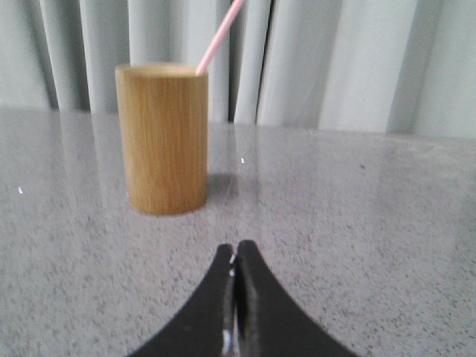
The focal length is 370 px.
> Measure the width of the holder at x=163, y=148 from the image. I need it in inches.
roughly 3.1 inches
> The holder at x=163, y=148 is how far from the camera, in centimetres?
Estimated at 32.0 centimetres.
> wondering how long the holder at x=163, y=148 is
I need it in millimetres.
150 millimetres, roughly.
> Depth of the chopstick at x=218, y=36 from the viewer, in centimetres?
The chopstick at x=218, y=36 sits about 33.5 centimetres away.
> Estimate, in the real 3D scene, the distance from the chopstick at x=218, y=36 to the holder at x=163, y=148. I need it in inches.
Estimated: 4.5 inches.
